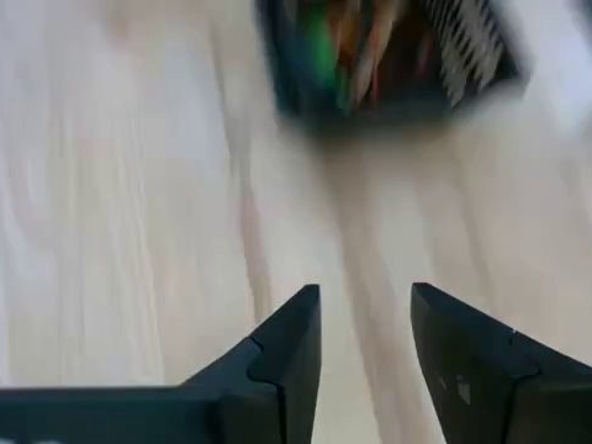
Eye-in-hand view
Can you see whether the spot at (x=484, y=139) or the spot at (x=459, y=324) is farther from the camera? Reply in plain English. The spot at (x=484, y=139) is deeper.
Measure the spot at (x=297, y=402) to the spot at (x=178, y=42), straight line. Reply in plain English. Close to 23.1 cm.
I'd like the distance from the camera to the spot at (x=297, y=402). Reply in plain English. 6.9 cm, roughly.
